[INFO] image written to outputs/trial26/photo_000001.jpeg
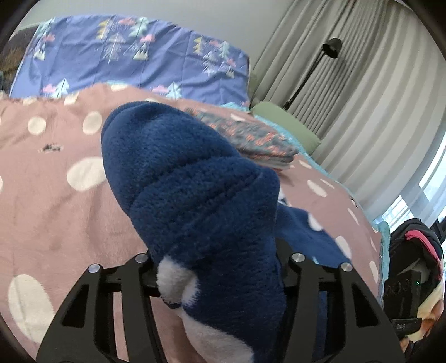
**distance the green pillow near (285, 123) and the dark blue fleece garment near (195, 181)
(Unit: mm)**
1149mm.

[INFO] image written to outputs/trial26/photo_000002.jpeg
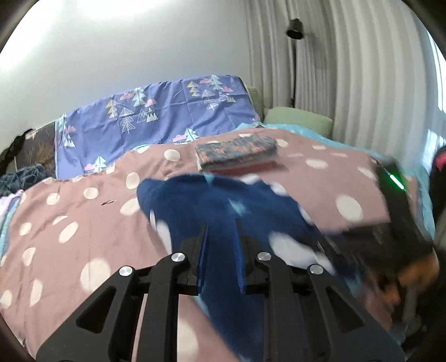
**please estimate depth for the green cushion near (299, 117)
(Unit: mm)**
1050mm.

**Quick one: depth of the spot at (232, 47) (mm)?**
1277mm.

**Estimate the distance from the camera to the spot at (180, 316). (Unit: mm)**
161mm.

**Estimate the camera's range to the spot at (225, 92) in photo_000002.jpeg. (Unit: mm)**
1215mm.

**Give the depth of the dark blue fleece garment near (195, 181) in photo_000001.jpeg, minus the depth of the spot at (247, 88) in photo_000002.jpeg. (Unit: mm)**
-1267mm.

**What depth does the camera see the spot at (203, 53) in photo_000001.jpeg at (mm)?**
861mm.

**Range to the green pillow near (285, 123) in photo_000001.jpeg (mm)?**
1049mm.

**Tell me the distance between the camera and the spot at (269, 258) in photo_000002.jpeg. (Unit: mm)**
74mm.

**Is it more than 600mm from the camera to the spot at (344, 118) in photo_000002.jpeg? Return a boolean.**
True

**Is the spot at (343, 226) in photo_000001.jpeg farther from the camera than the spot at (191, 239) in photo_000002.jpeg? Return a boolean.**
True

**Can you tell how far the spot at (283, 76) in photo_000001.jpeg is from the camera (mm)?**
1184mm.

